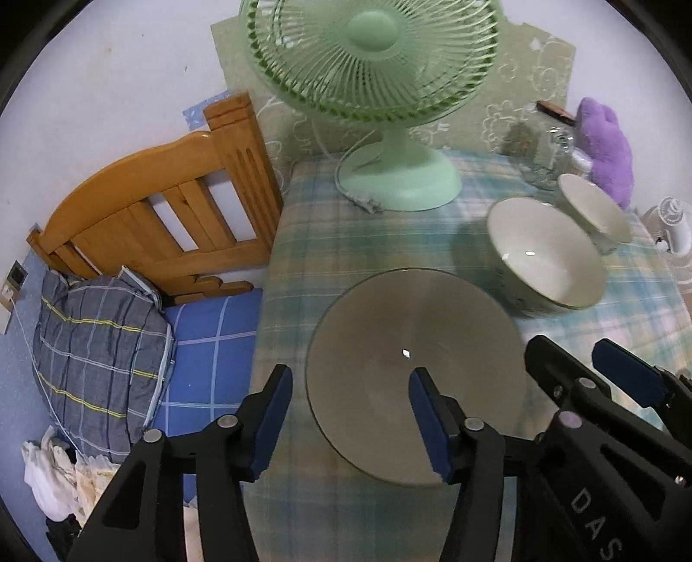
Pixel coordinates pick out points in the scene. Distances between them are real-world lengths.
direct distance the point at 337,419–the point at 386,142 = 31.1 cm
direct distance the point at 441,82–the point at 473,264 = 17.8 cm
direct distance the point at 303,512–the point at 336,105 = 31.8 cm
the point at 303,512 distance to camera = 14.7 cm
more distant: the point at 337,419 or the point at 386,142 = the point at 386,142
